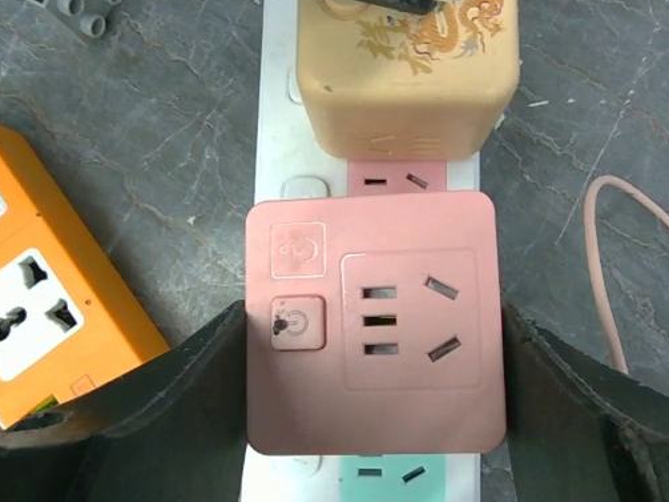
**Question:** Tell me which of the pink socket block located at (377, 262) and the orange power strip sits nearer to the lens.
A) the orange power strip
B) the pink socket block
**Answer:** B) the pink socket block

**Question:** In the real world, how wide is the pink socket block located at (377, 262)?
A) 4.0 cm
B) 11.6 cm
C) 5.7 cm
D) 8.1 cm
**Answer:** C) 5.7 cm

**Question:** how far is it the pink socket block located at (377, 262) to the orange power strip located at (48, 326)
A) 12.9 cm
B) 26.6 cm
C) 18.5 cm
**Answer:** A) 12.9 cm

